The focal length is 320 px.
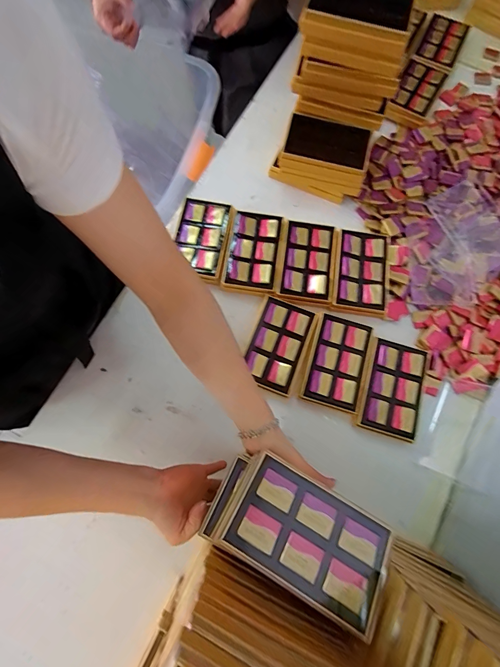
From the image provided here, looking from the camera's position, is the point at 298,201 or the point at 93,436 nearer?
the point at 93,436

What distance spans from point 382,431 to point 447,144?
667 millimetres

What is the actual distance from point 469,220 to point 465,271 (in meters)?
0.11

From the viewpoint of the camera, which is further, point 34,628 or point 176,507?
point 34,628

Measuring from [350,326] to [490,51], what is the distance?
0.91 metres

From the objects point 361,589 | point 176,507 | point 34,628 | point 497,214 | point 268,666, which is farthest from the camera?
point 497,214

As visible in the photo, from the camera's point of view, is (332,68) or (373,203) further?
(373,203)

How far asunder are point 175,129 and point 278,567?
1122mm

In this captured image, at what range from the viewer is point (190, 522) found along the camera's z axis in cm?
40.7

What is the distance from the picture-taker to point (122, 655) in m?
0.50

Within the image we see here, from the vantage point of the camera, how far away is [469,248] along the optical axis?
0.64 meters

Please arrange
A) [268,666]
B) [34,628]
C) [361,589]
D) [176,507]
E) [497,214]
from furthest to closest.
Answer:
[497,214]
[34,628]
[176,507]
[361,589]
[268,666]

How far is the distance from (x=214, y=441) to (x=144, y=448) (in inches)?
4.71

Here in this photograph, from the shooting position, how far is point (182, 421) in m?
0.58

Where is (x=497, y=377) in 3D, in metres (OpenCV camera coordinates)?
(0.455, 0.081, 0.593)

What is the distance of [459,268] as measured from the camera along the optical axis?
2.070ft

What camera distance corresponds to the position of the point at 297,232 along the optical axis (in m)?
0.65

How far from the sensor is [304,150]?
2.077 ft

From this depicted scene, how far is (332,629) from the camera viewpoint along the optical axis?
1.127 ft

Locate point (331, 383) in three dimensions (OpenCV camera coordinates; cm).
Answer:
(14.5, 8.8, 57.4)

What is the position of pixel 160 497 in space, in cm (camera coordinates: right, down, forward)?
(-11.2, 20.6, 40.6)

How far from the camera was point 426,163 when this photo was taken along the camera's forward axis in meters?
0.72

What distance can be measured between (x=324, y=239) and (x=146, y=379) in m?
0.44
